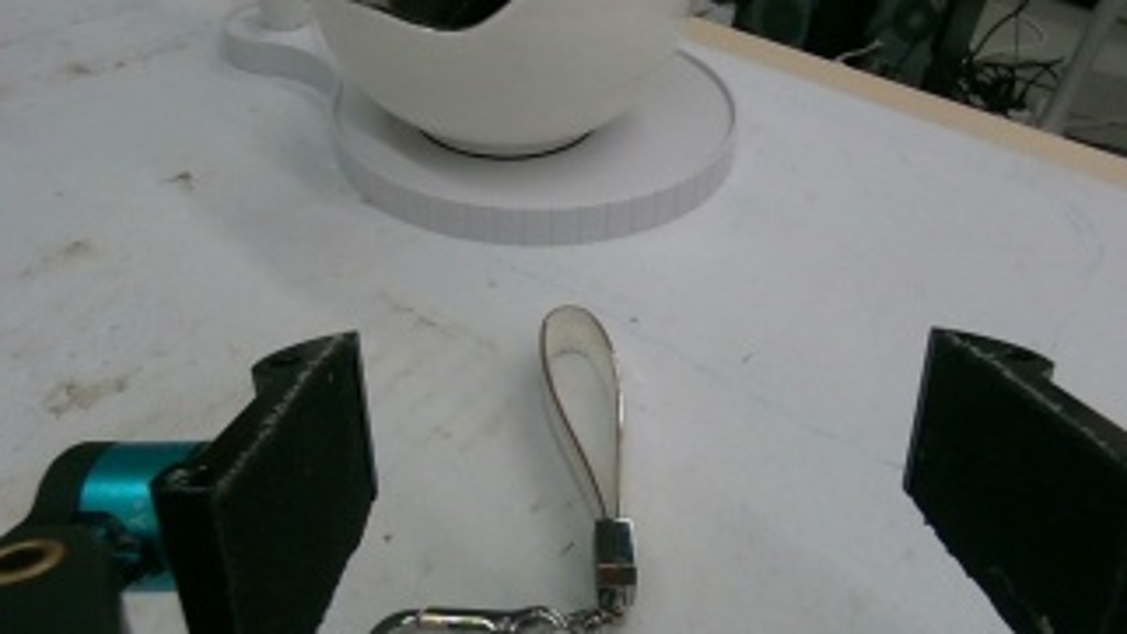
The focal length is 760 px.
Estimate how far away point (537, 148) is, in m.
0.28
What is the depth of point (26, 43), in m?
0.37
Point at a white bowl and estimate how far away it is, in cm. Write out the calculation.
Pixel: (505, 85)
Edges: (344, 78), (649, 78)
Size in pixels = 649 - 344 = 305 px
True size ~ 10.4 cm
Depth = focal length * true size / size in pixels = 760 * 10.4 / 305 = 25.9 cm
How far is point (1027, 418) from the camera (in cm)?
8.8
